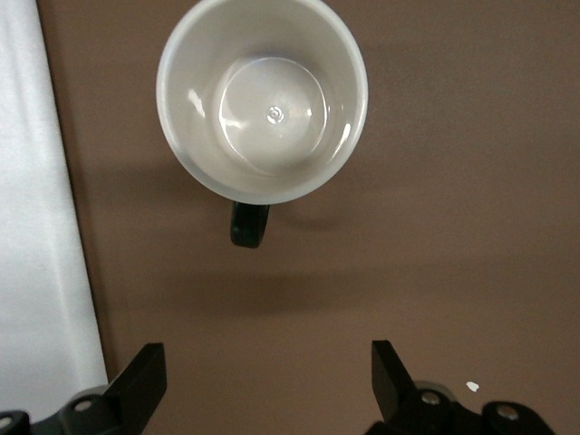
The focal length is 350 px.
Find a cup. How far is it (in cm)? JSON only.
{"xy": [263, 88], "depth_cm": 23.2}
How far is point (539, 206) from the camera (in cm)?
24.8
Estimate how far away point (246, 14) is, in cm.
17.8
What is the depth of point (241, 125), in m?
0.24
